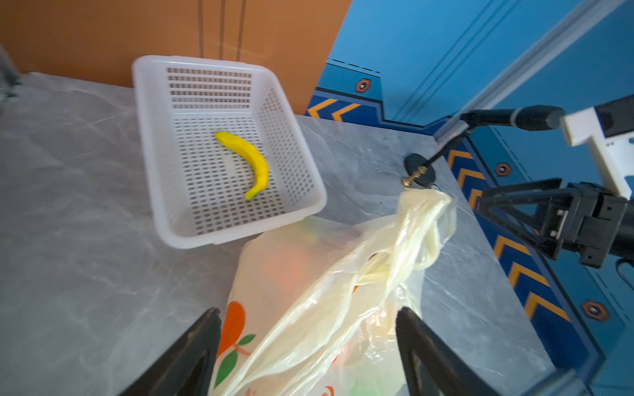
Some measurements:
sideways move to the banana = 16.2 centimeters to the left
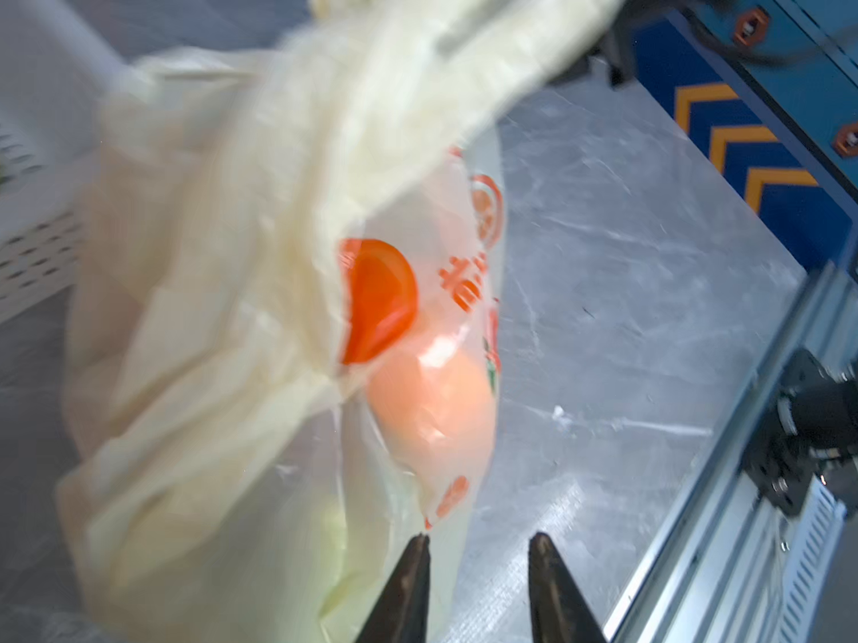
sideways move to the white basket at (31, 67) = 24.8 centimeters to the left
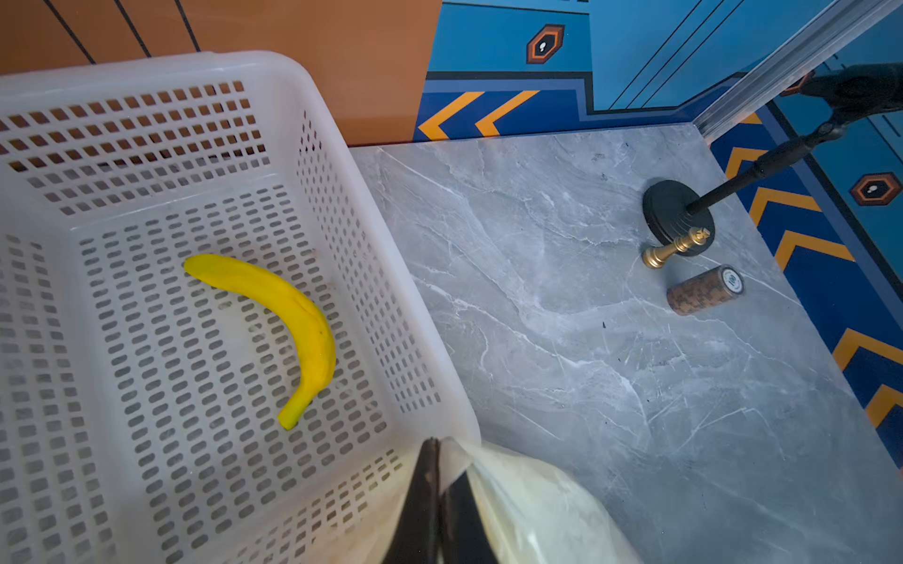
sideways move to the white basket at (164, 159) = 24.1 centimeters to the left
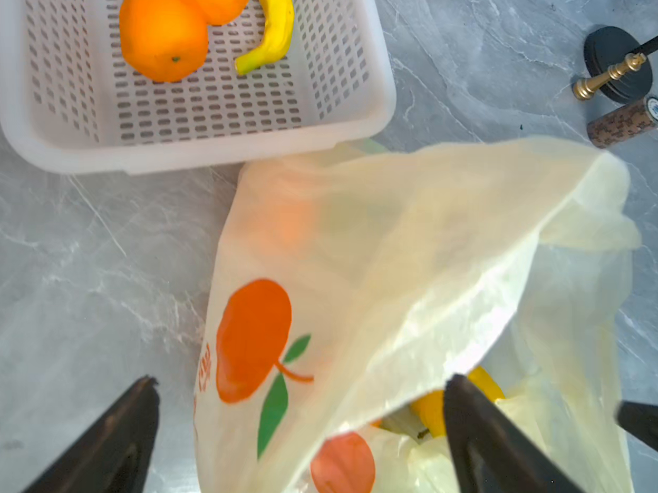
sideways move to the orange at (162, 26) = 11.3 centimeters to the left
